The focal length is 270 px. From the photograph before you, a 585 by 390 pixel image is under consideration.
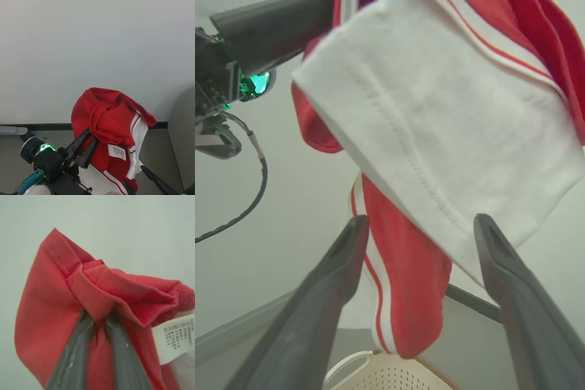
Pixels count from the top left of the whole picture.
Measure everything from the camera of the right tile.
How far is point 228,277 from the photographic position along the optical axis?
65.7 centimetres

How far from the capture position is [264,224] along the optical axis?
27.09 inches

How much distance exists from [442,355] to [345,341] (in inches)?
10.27

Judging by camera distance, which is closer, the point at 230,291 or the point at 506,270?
the point at 506,270

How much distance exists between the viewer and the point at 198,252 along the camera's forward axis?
0.615m

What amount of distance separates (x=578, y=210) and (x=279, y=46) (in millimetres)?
575

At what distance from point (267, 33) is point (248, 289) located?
705 millimetres

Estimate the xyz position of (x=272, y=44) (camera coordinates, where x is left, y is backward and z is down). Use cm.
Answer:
(5.1, -12.7, -6.6)

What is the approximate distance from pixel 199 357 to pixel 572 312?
936 millimetres

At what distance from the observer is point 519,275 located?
71mm

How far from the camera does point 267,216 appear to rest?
69.0 cm

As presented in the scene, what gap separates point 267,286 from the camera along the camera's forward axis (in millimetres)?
716

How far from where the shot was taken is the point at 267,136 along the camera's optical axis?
0.664 meters

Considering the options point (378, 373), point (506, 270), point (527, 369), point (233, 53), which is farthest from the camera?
point (378, 373)

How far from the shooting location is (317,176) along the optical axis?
76.3 cm

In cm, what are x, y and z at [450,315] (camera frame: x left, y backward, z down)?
(-18.3, -75.8, 36.9)

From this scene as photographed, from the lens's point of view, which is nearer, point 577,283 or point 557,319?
point 557,319

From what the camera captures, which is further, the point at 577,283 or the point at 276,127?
the point at 276,127

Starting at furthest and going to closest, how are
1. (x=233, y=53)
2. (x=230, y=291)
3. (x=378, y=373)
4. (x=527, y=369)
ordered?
1. (x=230, y=291)
2. (x=378, y=373)
3. (x=233, y=53)
4. (x=527, y=369)

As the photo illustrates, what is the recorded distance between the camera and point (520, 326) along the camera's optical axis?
58 mm

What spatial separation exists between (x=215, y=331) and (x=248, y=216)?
0.980 ft

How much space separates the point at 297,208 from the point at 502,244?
713 mm

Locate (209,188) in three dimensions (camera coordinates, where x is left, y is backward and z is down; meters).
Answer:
(0.383, -0.617, -0.013)
